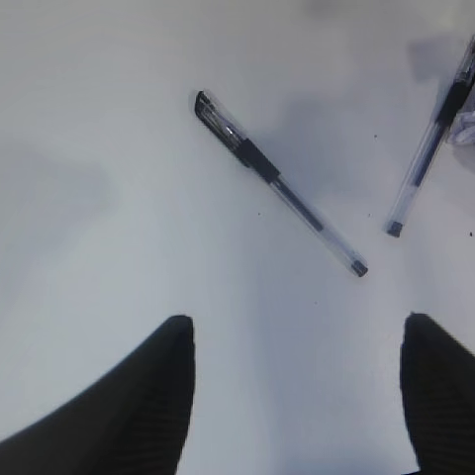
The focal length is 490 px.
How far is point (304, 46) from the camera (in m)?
0.315
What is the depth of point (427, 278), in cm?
32.5
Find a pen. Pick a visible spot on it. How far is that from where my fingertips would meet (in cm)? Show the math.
Where the fingertips would meet: pixel (299, 349), depth ≈ 12.0 cm
Pen: pixel (214, 116), depth ≈ 29.8 cm
Forward = object depth - fingertip depth = 29.8 - 12.0 = 17.8 cm
Right of the fingertips ≈ -4.9 cm
Down from the fingertips ≈ -9.6 cm
Distance = √(forward² + right² + down²) = √(17.8² + (-4.9)² + (-9.6)²) = 20.8 cm
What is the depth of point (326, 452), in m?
0.307
